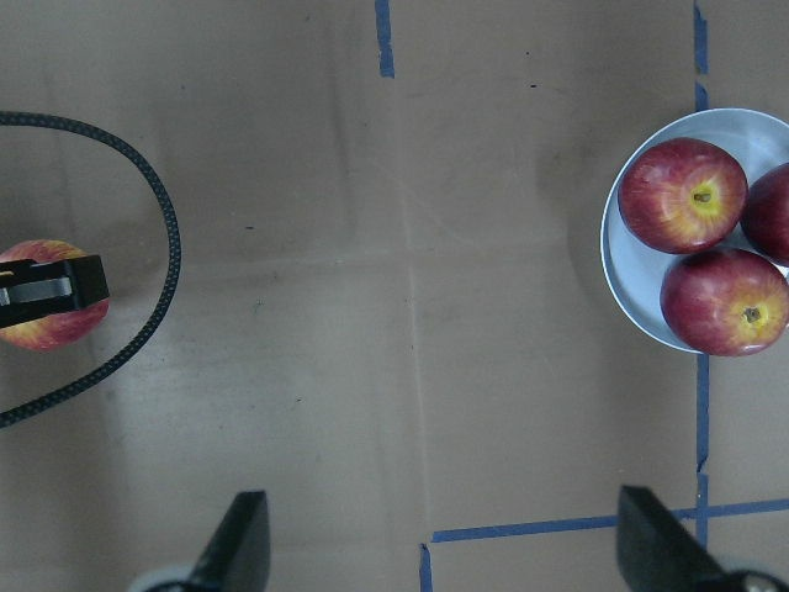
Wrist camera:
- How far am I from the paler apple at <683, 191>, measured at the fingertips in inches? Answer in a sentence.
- I'd put it at 11.8in.
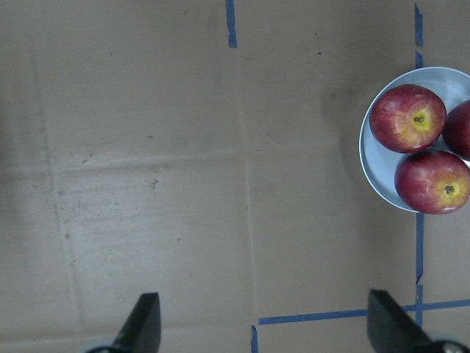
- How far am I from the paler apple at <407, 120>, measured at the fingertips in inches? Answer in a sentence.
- I'd put it at 11.7in.
